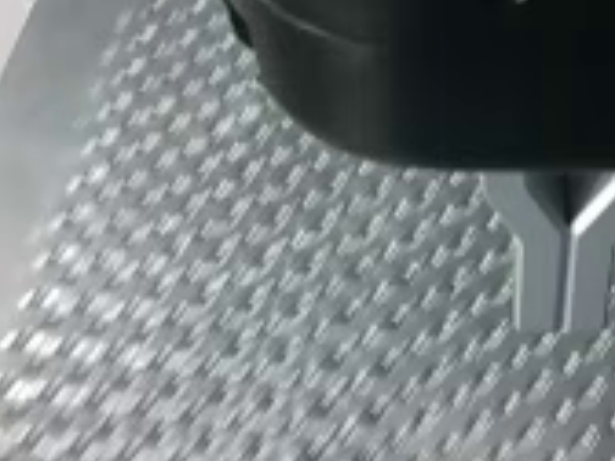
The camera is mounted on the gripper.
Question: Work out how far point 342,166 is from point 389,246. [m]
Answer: approximately 0.048 m

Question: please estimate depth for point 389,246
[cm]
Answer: approximately 45.8 cm

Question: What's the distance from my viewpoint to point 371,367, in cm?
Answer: approximately 43.2 cm

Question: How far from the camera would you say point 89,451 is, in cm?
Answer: approximately 44.4 cm

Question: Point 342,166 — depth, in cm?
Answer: approximately 48.5 cm

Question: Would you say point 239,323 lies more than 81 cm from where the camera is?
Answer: no

